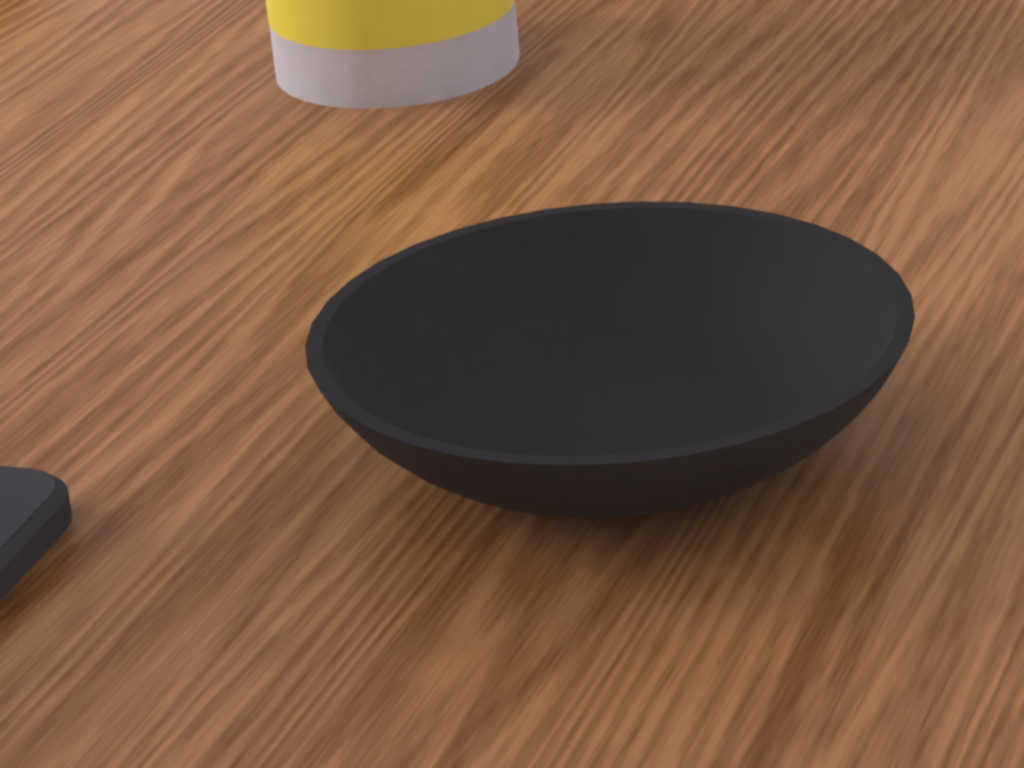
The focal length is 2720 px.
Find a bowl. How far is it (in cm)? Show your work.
Position in the image: (611, 353)
Edges: (312, 375), (907, 344)
Apparent size = sqrt((907 - 312)^2 + (375 - 344)^2) = 596 px
Actual size: about 10.2 cm
Distance from the camera = focal length * actual size / apparent size = 2720 * 10.2 / 596 = 46.6 cm
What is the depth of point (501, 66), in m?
0.67
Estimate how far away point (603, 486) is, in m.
0.44
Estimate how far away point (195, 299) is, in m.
0.56
